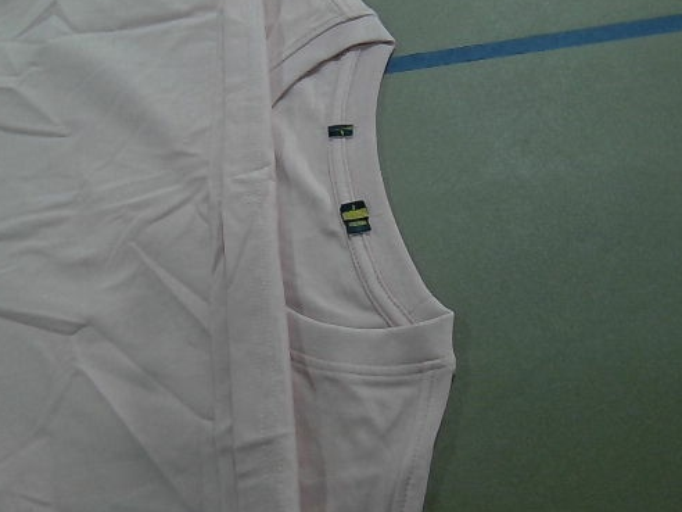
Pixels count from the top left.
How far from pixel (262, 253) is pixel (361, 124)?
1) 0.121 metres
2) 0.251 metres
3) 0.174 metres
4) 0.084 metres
4) 0.084 metres
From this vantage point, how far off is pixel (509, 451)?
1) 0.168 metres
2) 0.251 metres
2) 0.251 metres
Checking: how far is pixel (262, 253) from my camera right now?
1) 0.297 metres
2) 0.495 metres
1) 0.297 metres
